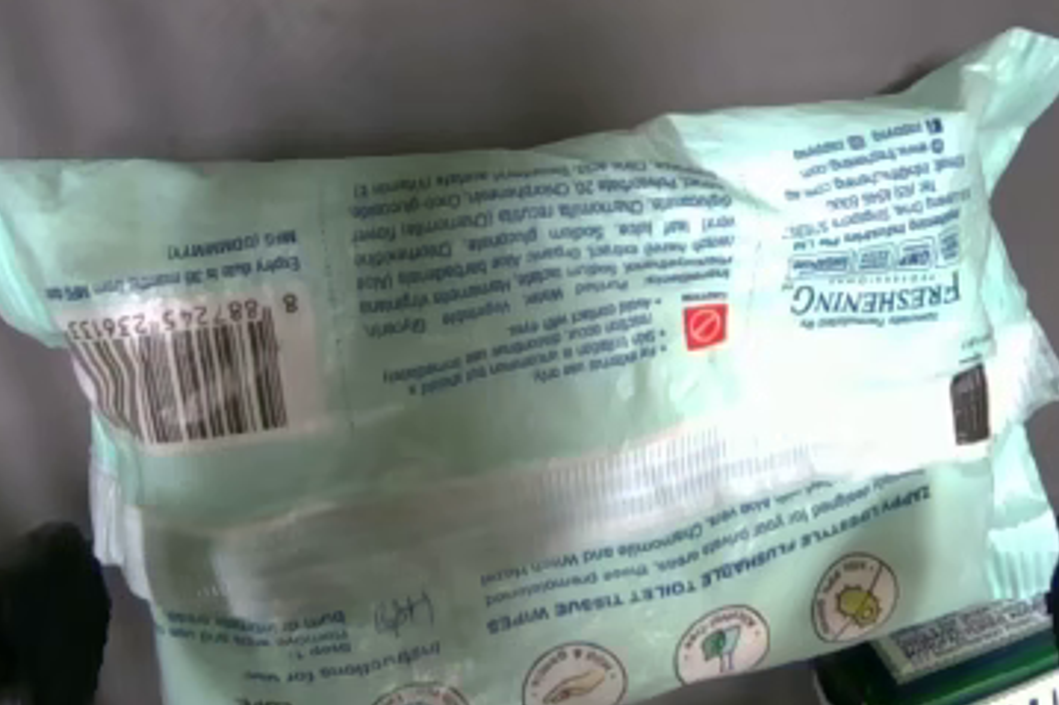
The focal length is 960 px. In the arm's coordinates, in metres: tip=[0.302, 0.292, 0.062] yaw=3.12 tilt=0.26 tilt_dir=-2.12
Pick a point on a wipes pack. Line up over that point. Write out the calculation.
Wipes pack: at (558, 438)
Going straight down, the gripper lands at: (561, 520)
Gap right in the image ≈ 0.000 m
Gap up in the image ≈ 0.009 m
Image right, in the arm's axes = (cos(yaw), sin(yaw)) = (cos(3.12), sin(3.12)) = (-1.000, 0.022)
Image up, in the arm's axes = (-sin(yaw), cos(yaw)) = (-0.022, -1.000)
Move = gap right × image right + gap up × image up = 0.000 × (-1.000, 0.022) + 0.009 × (-0.022, -1.000) = (0.000, -0.009) m
Target = tip + move = (0.302, 0.292) + (0.000, -0.009) = (0.302, 0.283) m
Distance to move = √(0.000² + (-0.009)²) = 0.009 m
Already lined up (within 0.02 m)? 0.009 < 0.02, so yes
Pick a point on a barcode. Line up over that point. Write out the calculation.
Barcode: at (184, 381)
Going straight down, the gripper lands at: (561, 520)
Gap right in the image ≈ -0.038 m
Gap up in the image ≈ 0.018 m
Image right, in the arm's axes = (cos(yaw), sin(yaw)) = (cos(3.12), sin(3.12)) = (-1.000, 0.022)
Image up, in the arm's axes = (-sin(yaw), cos(yaw)) = (-0.022, -1.000)
Move = gap right × image right + gap up × image up = -0.038 × (-1.000, 0.022) + 0.018 × (-0.022, -1.000) = (0.038, -0.019) m
Target = tip + move = (0.302, 0.292) + (0.038, -0.019) = (0.340, 0.273) m
Distance to move = √(0.038² + (-0.019)²) = 0.042 m
Already lined up (within 0.02 m)? 0.042 ≥ 0.02, so no
